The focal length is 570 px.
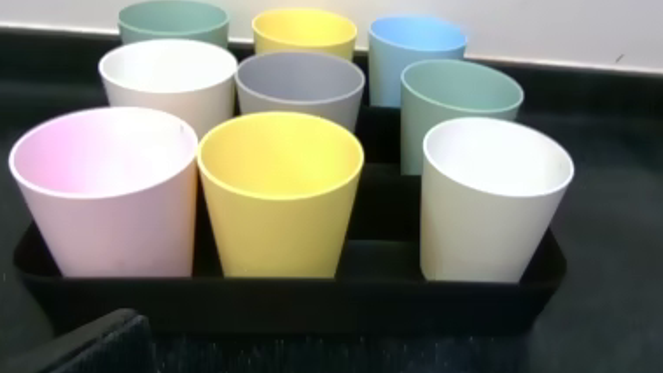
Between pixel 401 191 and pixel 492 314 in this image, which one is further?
pixel 401 191

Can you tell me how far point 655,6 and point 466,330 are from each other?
360 mm

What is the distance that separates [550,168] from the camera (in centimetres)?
27.4

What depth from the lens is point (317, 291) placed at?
0.846 feet

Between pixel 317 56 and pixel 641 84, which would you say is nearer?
pixel 317 56

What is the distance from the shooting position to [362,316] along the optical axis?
0.271m

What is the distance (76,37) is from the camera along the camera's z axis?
0.478 meters

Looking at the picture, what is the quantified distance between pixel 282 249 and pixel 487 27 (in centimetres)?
31.4

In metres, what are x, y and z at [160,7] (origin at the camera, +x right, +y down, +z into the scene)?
(-0.119, -0.126, 0.413)

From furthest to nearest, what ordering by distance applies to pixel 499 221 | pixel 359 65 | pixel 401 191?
pixel 359 65
pixel 401 191
pixel 499 221

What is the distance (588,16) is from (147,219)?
1.326ft

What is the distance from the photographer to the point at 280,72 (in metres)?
0.348

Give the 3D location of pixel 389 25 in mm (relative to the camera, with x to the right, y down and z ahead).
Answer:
(45, -124, 433)

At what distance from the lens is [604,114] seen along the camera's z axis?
1.647 feet

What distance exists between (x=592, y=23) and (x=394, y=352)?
0.354 meters

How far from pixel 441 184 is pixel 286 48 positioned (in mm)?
171

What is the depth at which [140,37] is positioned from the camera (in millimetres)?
375

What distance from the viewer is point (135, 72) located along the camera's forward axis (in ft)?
1.161

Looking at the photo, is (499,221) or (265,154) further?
(265,154)

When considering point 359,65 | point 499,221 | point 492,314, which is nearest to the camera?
point 499,221

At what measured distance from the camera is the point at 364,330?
0.279m

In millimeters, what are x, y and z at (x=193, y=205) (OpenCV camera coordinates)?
(-62, 9, 266)

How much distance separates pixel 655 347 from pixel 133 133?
287 millimetres
